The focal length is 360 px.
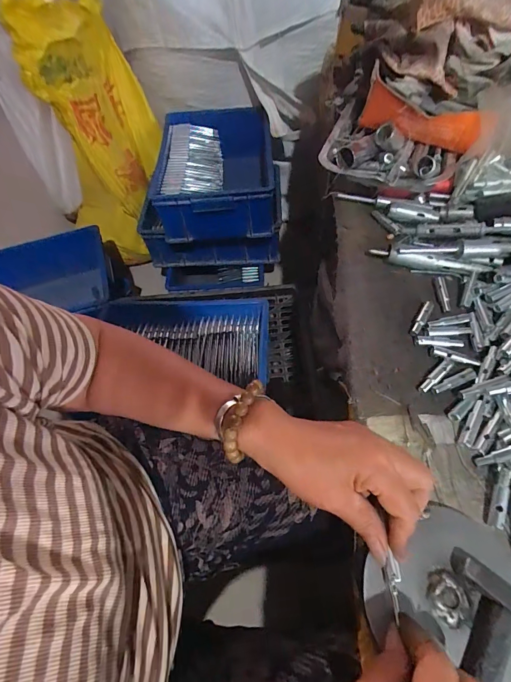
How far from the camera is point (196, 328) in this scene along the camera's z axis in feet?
2.39

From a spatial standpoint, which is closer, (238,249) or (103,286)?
(238,249)

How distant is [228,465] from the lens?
42.7 centimetres

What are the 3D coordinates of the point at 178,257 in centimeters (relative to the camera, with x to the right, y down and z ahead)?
(-23.4, -25.3, 108.0)

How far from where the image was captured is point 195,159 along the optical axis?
951 millimetres

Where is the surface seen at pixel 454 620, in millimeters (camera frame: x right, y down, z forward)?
(147, 207, 263)

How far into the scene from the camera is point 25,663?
0.20 m

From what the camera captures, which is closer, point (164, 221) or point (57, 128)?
point (164, 221)

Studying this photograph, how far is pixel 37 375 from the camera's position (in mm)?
276

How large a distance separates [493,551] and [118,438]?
41.6 centimetres

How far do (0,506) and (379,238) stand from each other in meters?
0.50

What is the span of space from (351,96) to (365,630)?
687 millimetres

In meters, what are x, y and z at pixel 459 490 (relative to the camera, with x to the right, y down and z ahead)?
(0.184, 0.135, 0.322)

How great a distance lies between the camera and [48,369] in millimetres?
285

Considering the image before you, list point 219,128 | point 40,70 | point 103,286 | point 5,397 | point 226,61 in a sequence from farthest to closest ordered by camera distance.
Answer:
point 103,286 > point 219,128 > point 226,61 > point 40,70 > point 5,397

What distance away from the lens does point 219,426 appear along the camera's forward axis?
1.020ft

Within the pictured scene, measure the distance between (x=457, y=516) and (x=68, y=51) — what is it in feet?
3.52

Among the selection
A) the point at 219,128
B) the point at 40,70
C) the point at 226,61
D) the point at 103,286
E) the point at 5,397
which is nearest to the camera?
the point at 5,397

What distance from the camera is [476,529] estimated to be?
30.1 cm

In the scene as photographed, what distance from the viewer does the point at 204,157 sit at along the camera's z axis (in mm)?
957

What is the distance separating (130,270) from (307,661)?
1.27m

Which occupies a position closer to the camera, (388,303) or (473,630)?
(473,630)

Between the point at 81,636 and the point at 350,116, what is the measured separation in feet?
2.24
